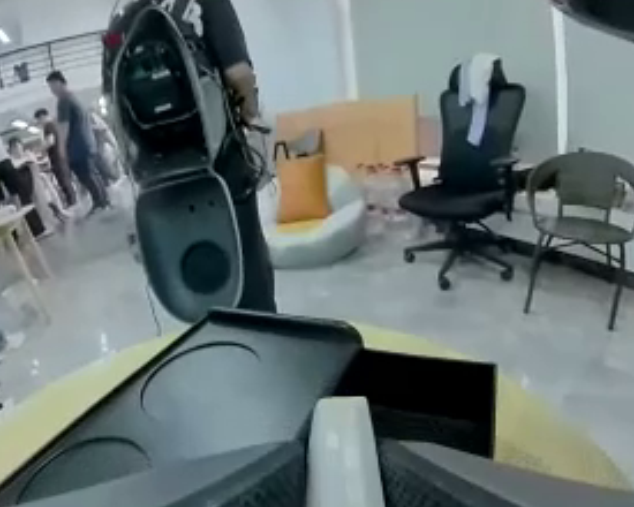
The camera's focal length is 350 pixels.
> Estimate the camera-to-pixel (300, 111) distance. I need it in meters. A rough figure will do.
approximately 3.7m
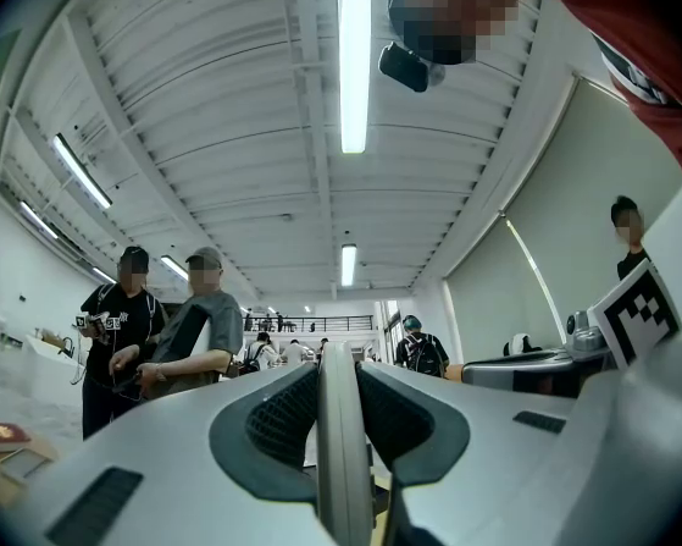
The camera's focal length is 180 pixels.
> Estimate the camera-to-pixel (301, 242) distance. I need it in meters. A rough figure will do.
approximately 2.9m
